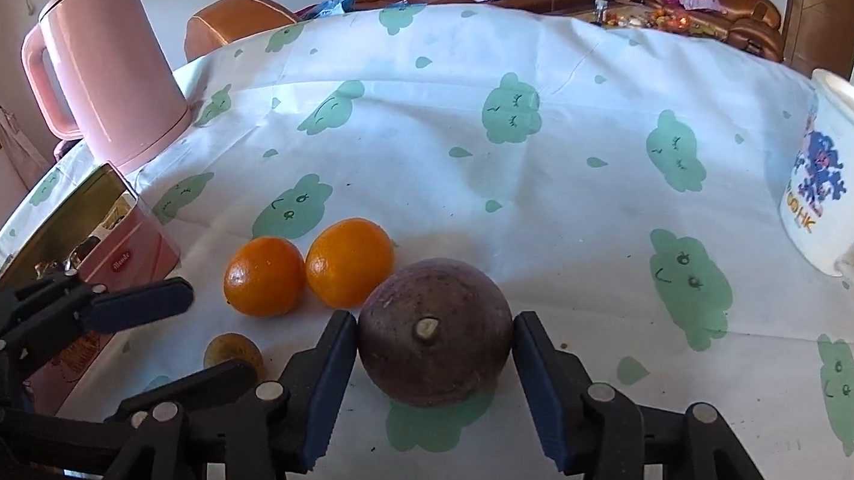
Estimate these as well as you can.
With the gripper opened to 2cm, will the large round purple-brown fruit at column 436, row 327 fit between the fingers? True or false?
False.
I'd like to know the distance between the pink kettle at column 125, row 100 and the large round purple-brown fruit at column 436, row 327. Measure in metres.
0.393m.
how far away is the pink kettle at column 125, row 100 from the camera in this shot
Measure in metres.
0.267m.
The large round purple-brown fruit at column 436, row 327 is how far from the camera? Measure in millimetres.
98mm.
